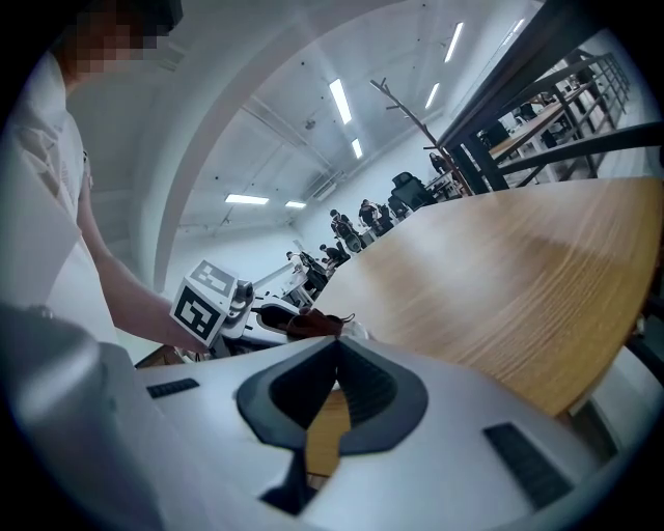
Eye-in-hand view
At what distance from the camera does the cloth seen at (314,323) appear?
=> 0.205 meters.
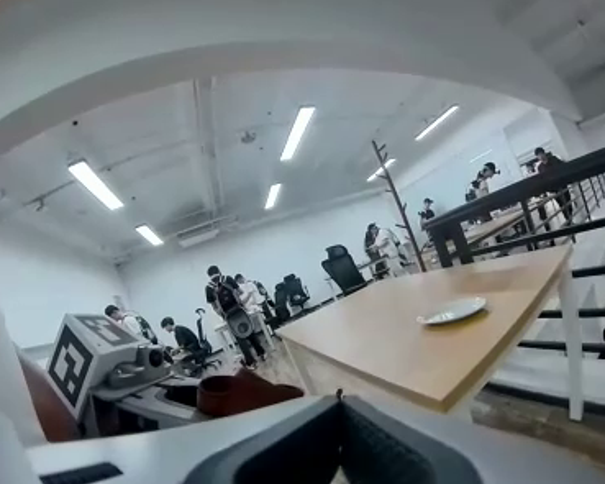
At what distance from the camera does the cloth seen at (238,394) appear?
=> 0.160 meters.
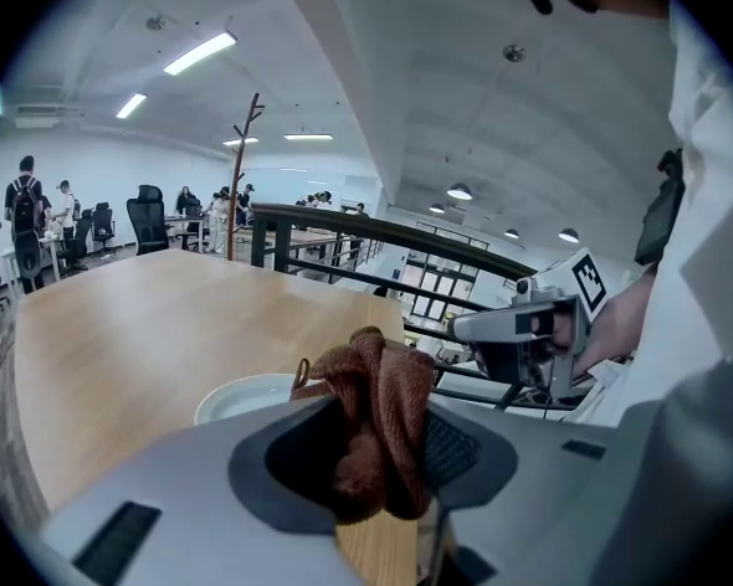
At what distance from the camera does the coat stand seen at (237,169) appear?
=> 0.900 meters.
